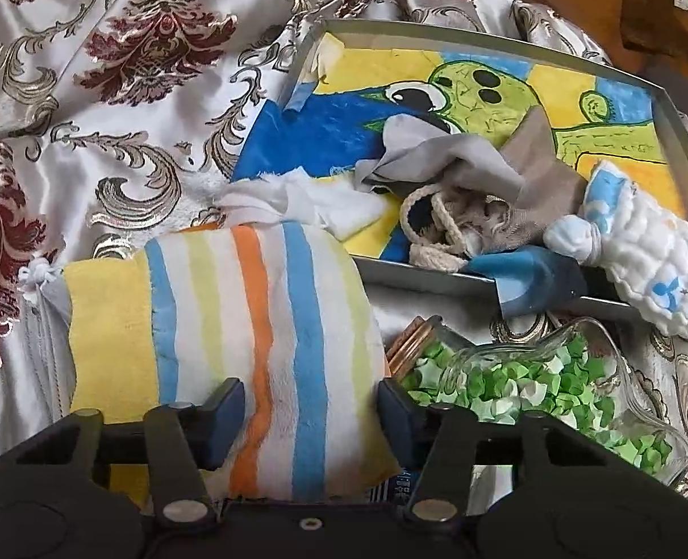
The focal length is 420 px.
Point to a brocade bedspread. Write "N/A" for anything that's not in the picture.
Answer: x=23, y=122
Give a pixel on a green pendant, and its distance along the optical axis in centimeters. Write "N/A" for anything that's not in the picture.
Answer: N/A
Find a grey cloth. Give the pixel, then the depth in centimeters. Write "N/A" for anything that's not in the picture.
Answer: x=454, y=162, 21.5 cm
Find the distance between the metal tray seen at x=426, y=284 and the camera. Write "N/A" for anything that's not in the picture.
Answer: 22.0 cm
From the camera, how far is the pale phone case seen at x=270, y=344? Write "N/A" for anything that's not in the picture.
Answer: N/A
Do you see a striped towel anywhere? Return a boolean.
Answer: True
